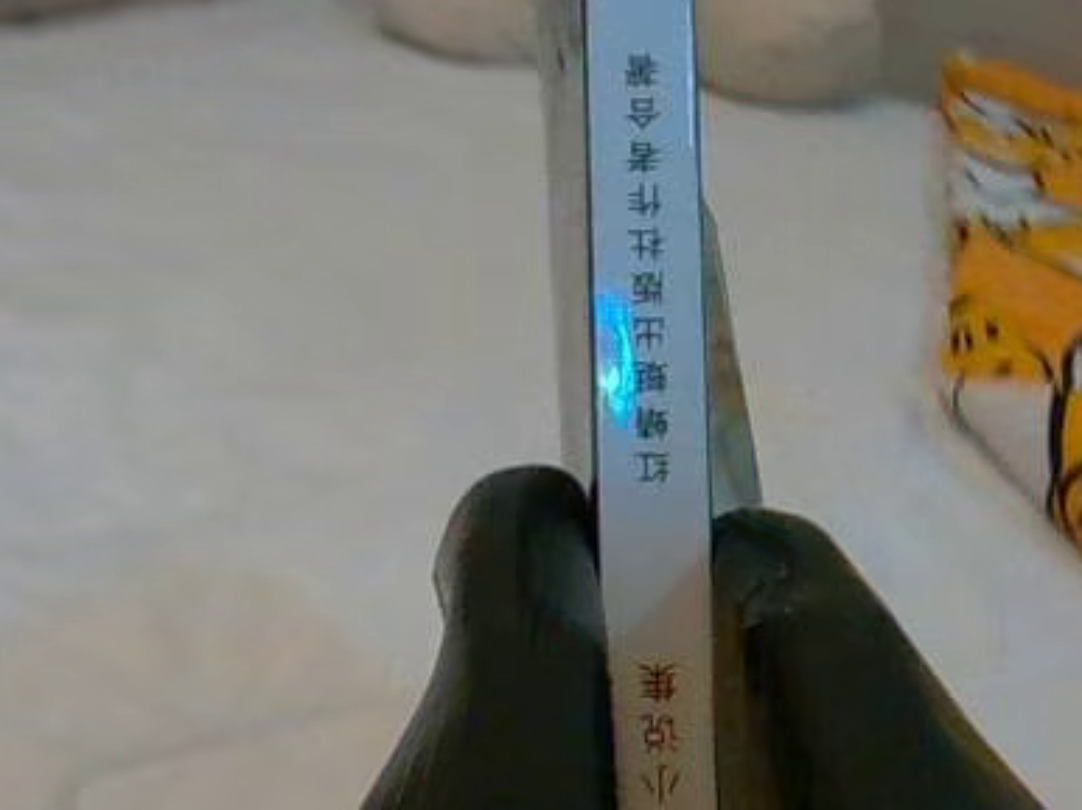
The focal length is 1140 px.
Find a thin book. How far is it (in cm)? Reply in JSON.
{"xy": [643, 225], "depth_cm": 9.1}
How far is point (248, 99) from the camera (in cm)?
83.3
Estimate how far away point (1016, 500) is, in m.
0.436
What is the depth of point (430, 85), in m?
0.907
